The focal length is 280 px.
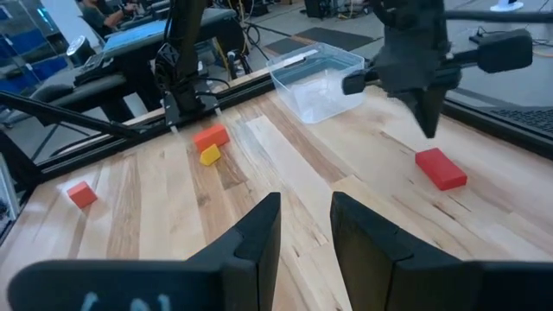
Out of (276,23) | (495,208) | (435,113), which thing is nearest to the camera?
(495,208)

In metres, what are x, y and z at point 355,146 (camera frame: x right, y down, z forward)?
(0.116, -0.017, 0.430)

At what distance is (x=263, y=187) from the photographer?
40.6 centimetres

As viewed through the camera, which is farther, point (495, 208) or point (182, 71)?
point (182, 71)

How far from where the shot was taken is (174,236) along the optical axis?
372 millimetres

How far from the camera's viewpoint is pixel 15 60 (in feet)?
13.918

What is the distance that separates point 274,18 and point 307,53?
5083 millimetres

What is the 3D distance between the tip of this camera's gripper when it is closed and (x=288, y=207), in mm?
259

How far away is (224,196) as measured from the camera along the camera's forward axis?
1.350 feet

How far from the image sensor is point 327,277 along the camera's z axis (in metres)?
0.275

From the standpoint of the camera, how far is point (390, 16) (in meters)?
0.279

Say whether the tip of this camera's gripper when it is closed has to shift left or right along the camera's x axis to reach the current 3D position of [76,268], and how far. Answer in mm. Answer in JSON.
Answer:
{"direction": "left", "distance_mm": 36}

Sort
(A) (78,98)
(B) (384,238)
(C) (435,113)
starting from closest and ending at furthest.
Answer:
(B) (384,238), (C) (435,113), (A) (78,98)

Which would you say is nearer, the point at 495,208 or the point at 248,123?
the point at 495,208

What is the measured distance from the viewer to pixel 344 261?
0.291 ft

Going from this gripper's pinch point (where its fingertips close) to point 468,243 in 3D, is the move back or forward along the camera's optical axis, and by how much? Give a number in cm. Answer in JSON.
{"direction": "forward", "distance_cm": 15.8}

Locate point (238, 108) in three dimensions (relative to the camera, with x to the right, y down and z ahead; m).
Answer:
(-0.094, -0.113, 0.646)

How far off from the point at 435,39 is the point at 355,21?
170.38 inches

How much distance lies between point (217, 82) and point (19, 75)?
17.689 ft

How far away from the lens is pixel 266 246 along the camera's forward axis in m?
0.066

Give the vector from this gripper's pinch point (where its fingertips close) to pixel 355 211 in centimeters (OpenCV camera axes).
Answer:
(1.3, -0.2, -2.3)

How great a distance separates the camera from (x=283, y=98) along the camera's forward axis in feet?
1.939

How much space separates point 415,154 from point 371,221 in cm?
34.7

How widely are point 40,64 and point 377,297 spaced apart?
6.044 m

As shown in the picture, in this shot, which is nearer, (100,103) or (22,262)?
(22,262)

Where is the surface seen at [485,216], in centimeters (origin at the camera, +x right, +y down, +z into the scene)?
(21.2, 6.1, 28.6)

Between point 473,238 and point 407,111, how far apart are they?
0.257 m
